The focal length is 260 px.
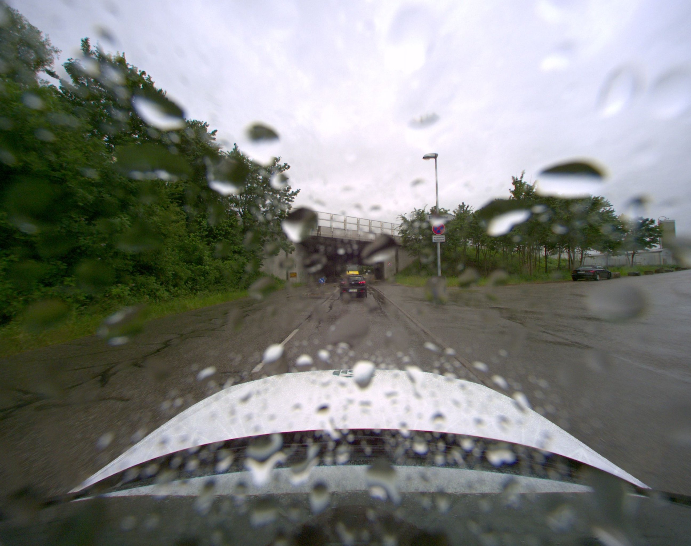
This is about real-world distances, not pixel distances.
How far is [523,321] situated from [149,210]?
1472cm

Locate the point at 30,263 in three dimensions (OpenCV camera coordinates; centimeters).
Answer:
(-984, -24, 796)

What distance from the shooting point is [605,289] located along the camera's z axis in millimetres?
14419

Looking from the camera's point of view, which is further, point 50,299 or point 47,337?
point 50,299

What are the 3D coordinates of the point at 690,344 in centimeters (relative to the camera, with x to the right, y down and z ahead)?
(651, 138, 495)

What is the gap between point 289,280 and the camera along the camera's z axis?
1395 inches

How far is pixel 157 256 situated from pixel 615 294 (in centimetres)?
2218

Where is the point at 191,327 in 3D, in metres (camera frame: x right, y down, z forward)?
(-4.73, 1.64, 7.70)

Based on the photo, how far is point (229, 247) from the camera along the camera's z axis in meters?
19.0

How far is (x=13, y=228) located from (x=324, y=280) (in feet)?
48.0

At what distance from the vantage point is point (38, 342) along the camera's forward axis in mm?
5760

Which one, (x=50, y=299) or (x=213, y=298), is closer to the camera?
(x=50, y=299)

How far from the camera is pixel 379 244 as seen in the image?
47.8m

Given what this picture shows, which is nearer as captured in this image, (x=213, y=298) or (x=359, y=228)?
(x=213, y=298)

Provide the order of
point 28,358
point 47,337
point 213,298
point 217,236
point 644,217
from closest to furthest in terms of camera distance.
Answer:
point 28,358 → point 47,337 → point 213,298 → point 217,236 → point 644,217

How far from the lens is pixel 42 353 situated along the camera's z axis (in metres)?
5.78

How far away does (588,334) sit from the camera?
19.5 ft

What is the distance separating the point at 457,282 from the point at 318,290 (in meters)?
13.2

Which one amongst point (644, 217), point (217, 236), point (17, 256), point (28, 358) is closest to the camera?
point (28, 358)

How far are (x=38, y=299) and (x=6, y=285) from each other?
3.08ft

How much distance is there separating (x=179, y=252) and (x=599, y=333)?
18388 millimetres

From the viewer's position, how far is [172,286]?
12400mm

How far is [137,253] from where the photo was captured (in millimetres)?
10529
